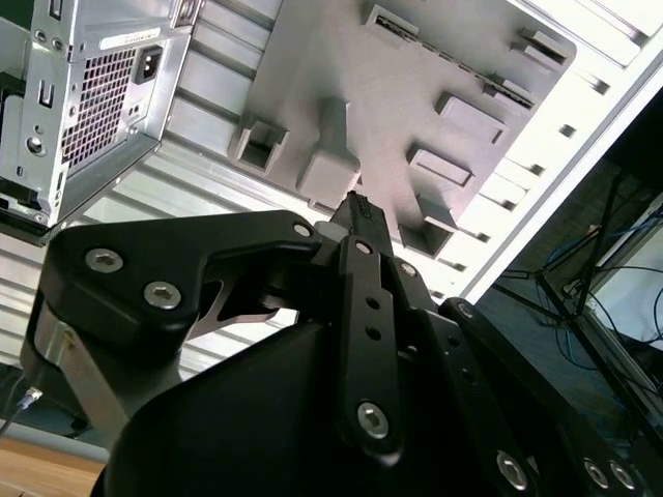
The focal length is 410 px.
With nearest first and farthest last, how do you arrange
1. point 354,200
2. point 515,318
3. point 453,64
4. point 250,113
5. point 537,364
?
point 354,200, point 453,64, point 250,113, point 515,318, point 537,364

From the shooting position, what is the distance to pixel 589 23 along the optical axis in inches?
12.07

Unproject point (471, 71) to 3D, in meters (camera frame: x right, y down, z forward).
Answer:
(0.110, -0.135, 0.317)

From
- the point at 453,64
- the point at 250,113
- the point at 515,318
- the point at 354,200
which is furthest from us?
the point at 515,318

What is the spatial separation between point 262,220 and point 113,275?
46 mm

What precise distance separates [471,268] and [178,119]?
31.7 centimetres

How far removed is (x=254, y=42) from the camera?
319 millimetres

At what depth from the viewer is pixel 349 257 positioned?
11.3cm

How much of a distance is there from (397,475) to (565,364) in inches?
73.45

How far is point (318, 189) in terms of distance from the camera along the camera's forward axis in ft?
0.738

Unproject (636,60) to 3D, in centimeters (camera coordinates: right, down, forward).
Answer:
(24.2, -14.6, 32.0)

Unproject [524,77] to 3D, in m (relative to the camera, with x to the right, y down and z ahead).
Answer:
(0.153, -0.133, 0.321)

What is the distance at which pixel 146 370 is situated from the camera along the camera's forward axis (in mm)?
75

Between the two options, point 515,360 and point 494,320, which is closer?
point 515,360

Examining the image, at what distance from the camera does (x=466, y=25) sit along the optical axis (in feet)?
0.995

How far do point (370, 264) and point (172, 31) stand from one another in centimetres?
24.0

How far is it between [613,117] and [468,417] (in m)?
0.373

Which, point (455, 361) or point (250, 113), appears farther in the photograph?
point (250, 113)

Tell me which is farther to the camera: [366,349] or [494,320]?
[494,320]

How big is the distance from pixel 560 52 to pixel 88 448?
103.4cm

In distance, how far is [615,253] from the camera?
119.7 centimetres

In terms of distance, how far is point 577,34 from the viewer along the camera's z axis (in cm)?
31.0

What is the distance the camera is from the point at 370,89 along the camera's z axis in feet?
1.080
